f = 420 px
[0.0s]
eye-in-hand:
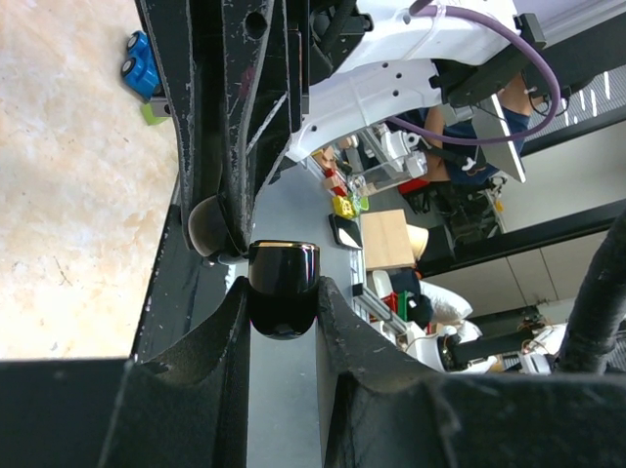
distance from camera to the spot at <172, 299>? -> ~0.489 m.
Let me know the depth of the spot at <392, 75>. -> ~0.475 m.
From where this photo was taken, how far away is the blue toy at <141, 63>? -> ~0.527 m.
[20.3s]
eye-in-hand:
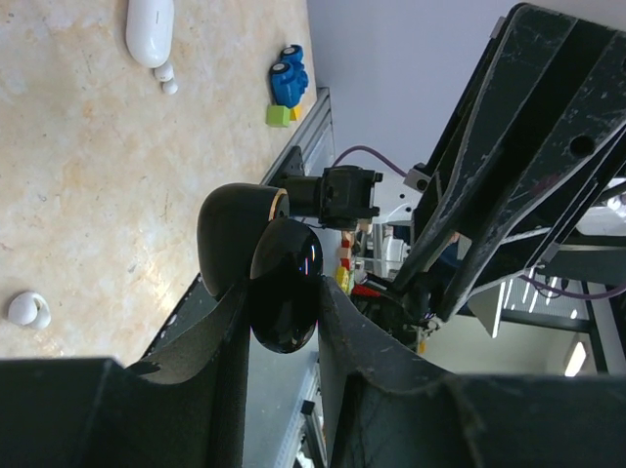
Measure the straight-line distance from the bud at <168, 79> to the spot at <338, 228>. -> ~0.310 m.
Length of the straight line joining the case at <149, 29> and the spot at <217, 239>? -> ~0.249 m.
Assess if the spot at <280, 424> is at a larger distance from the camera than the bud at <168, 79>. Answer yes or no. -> Yes.
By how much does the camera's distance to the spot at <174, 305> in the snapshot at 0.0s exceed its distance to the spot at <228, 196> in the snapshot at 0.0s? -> ~0.339 m.
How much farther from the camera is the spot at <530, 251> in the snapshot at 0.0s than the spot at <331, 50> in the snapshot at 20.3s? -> 3.328 m.
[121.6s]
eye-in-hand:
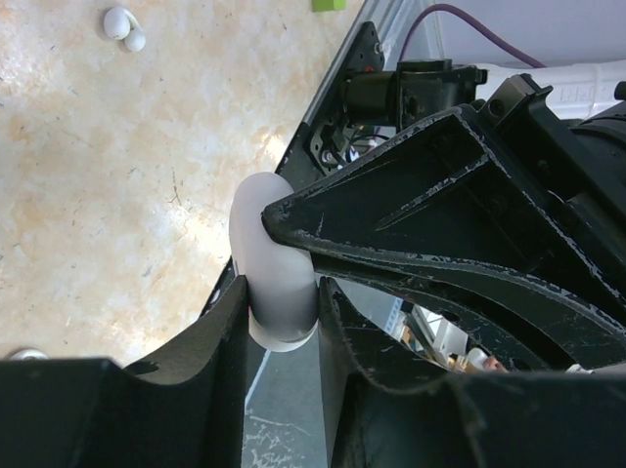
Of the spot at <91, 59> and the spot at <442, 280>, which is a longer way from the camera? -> The spot at <91, 59>.
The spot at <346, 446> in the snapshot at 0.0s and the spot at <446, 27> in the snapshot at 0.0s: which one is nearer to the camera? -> The spot at <346, 446> in the snapshot at 0.0s.
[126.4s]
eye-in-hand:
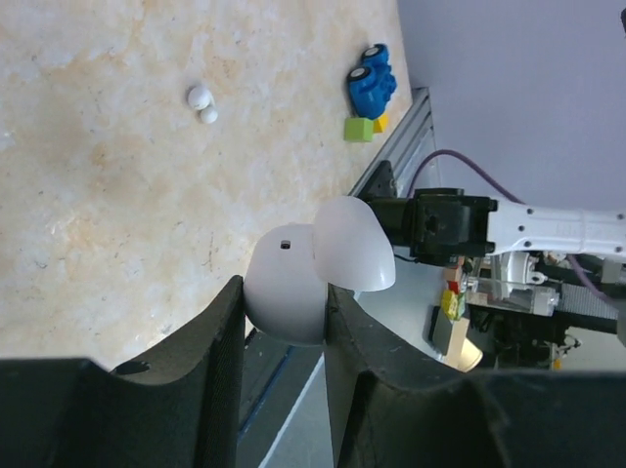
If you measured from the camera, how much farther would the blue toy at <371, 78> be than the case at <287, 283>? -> ~0.372 m.
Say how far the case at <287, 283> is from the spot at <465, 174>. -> ~0.754 m.
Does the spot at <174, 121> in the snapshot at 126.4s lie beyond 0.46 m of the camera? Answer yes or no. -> No.
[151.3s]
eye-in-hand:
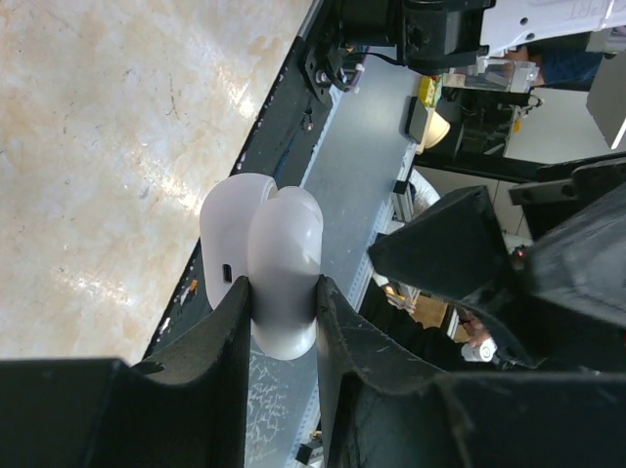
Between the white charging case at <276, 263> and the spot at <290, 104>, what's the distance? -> ~0.333 m.
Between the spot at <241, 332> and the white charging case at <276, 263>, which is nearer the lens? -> The spot at <241, 332>.
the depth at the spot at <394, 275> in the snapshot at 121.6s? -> ~0.154 m.
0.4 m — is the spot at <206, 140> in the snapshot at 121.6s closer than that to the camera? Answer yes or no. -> Yes.
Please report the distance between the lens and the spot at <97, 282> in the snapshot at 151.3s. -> ~0.265 m.
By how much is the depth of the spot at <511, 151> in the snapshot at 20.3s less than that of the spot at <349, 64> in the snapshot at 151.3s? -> 0.358 m.
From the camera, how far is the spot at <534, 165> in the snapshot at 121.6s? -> ~0.156 m.
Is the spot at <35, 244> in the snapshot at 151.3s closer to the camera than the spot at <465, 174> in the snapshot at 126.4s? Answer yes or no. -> Yes.
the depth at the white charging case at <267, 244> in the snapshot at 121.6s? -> ~0.139 m.
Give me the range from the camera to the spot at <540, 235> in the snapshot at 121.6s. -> ~0.145 m.
